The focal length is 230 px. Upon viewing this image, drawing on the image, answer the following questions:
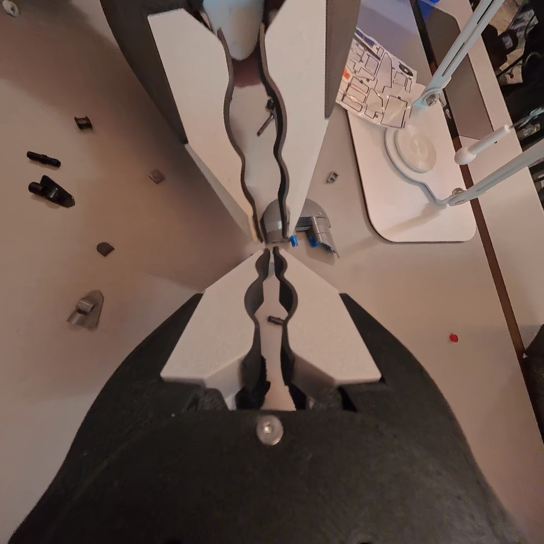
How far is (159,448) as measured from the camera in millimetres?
46

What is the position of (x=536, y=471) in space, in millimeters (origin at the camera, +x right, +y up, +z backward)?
(278, -209, -240)

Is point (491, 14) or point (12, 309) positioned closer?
point (12, 309)

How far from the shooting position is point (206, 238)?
0.179 meters

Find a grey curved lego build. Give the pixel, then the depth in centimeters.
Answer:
[272, 222], 19.0 centimeters

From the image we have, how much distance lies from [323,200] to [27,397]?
25.3 centimetres

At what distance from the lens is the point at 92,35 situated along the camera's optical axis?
182mm

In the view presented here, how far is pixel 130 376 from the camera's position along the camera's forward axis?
0.208ft

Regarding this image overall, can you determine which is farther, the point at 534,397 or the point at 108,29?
the point at 534,397

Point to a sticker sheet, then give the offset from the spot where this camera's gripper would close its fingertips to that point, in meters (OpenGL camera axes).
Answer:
[379,88], offset (0.132, 0.211, -0.128)

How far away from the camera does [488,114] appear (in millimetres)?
370

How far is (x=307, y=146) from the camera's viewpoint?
0.364ft

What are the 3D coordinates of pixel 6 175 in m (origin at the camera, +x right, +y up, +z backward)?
(-0.169, 0.061, -0.145)

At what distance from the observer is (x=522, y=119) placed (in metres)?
1.266

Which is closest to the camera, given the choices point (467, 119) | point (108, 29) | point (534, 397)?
point (108, 29)

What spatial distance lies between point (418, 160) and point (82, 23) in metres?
0.339

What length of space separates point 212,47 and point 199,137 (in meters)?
0.032

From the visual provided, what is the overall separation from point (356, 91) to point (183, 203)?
0.815ft

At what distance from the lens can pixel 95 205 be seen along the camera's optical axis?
15.8 cm
